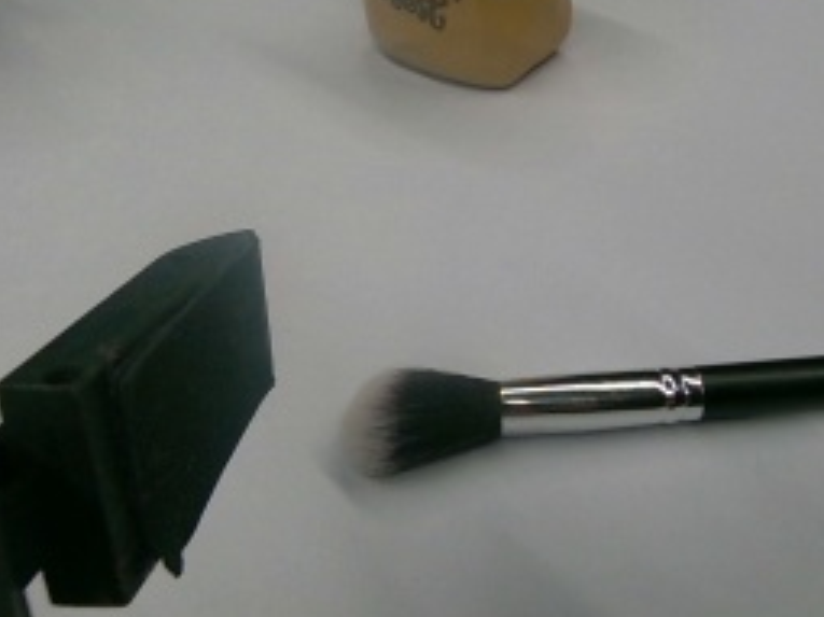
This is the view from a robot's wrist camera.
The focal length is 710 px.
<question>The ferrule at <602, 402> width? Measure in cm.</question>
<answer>1.1</answer>
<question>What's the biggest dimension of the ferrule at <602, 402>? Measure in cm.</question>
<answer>4.5</answer>
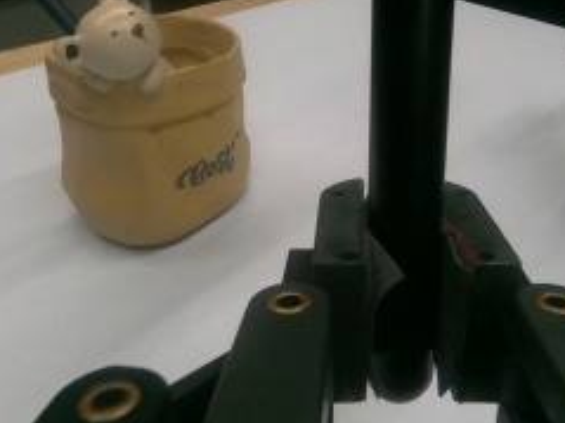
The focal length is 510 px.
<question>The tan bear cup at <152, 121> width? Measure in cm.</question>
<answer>7.2</answer>
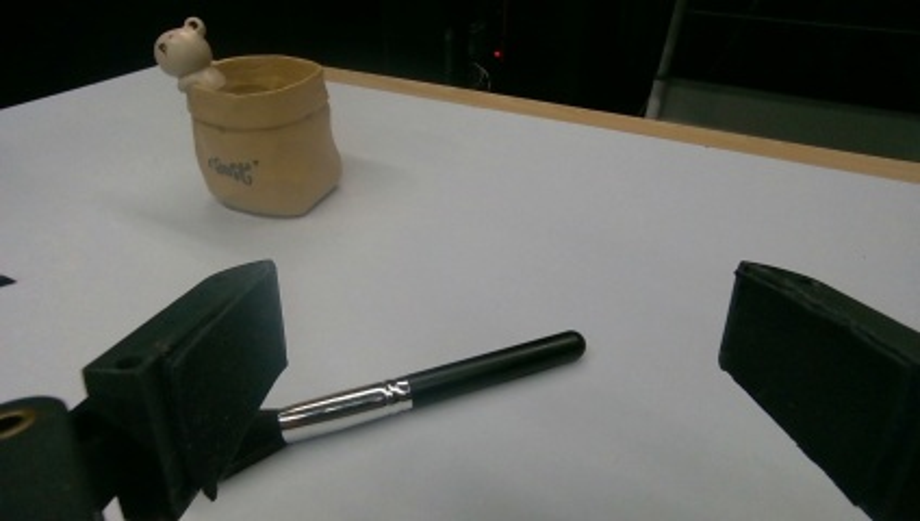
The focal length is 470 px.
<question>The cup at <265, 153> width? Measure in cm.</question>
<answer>7.9</answer>
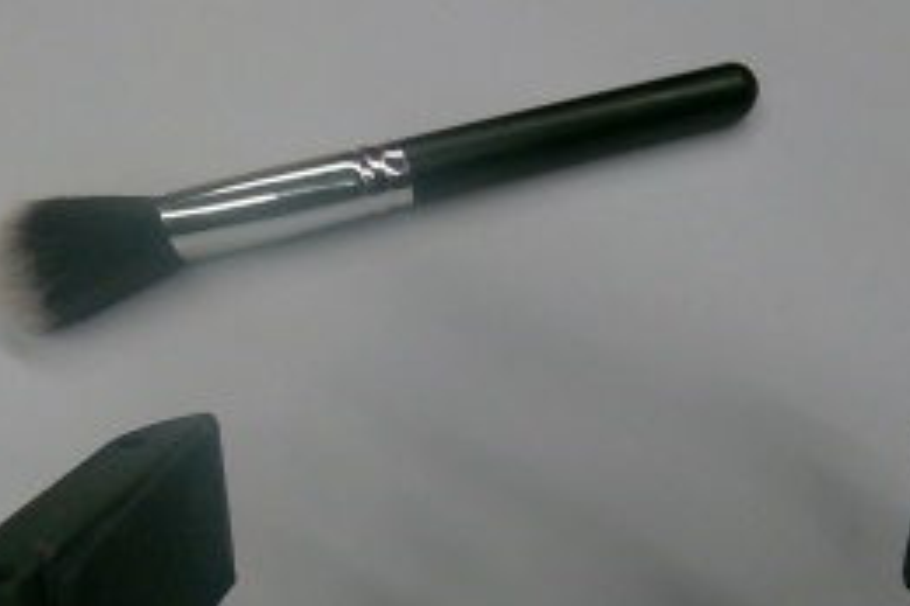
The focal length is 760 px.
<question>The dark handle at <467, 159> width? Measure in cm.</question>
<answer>1.1</answer>
